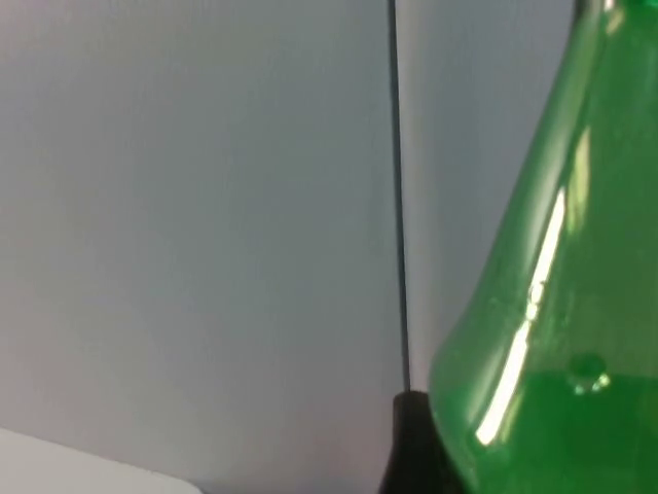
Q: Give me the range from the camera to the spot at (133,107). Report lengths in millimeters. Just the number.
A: 290
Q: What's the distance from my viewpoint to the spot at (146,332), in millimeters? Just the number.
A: 336
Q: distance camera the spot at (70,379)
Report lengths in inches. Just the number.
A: 14.9
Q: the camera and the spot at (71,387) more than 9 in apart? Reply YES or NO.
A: YES
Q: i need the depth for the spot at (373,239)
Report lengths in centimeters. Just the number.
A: 26.1
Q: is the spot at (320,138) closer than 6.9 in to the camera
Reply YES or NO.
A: NO
